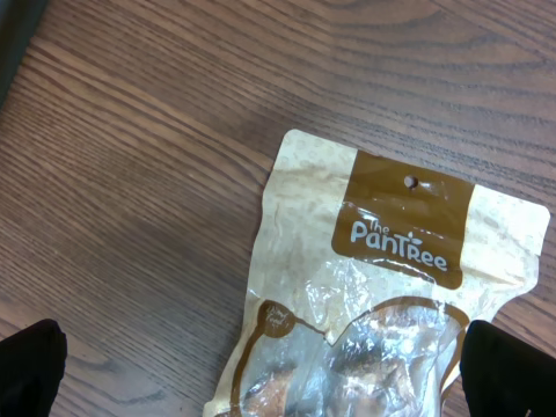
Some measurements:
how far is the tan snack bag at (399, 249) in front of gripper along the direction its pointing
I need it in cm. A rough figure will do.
~10 centimetres

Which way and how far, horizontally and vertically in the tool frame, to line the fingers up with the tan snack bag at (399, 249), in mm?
75 millimetres right, 34 millimetres down

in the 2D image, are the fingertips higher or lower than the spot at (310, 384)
higher

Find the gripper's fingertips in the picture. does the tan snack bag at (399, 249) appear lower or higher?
higher

